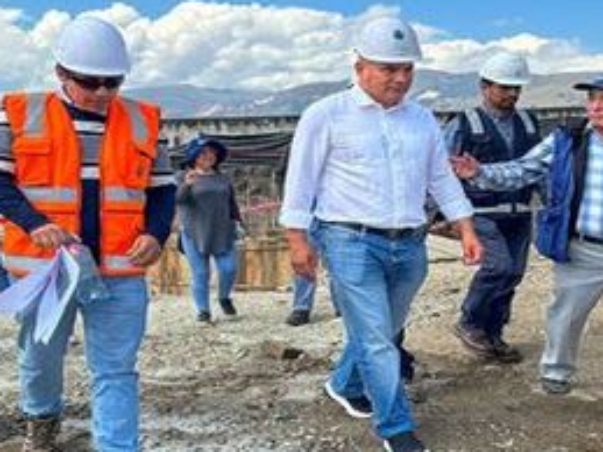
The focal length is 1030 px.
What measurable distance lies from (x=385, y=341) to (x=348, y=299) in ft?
0.73

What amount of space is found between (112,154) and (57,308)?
0.58 m

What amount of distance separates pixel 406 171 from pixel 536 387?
1.72 m

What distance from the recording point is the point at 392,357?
13.4ft

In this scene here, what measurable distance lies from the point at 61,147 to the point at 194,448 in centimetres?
154

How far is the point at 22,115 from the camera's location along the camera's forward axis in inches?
143

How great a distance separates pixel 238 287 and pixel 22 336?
28.5 feet

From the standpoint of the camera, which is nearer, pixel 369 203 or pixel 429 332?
pixel 369 203

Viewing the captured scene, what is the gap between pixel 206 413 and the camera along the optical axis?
503 cm

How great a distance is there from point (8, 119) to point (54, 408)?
4.02 feet

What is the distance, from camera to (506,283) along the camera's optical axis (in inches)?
226

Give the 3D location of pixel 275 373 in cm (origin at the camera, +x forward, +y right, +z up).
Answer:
(585, -14, -84)

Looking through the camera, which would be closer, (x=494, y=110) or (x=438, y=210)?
(x=438, y=210)

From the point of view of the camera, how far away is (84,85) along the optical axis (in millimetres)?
3615

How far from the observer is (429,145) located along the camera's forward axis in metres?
4.29

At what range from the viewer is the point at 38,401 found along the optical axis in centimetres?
413

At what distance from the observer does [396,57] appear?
404cm

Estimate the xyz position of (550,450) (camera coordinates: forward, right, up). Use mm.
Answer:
(4244, 1035, -933)

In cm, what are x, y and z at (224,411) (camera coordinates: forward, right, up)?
(506, -38, -91)

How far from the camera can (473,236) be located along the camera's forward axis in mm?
4363

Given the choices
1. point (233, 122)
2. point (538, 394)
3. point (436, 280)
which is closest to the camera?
point (538, 394)

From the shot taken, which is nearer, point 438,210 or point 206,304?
point 438,210

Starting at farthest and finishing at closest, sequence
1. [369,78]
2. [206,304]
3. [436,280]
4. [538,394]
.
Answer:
1. [436,280]
2. [206,304]
3. [538,394]
4. [369,78]
